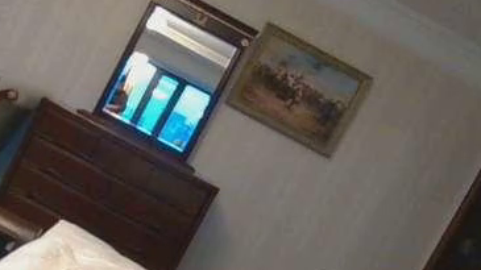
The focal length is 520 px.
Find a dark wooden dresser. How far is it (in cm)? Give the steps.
Pixel: (75, 171)
Endpoints: (20, 148), (192, 234)
Size in pixels = √((192 - 20)² + (234 - 148)²) = 192 px
True size ≈ 109.9 cm
Depth = focal length · true size / size in pixels = 520 · 109.9 / 192 = 297.6 cm
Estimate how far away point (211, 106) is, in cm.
338.4
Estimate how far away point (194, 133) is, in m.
3.396
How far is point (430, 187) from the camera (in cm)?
345.7
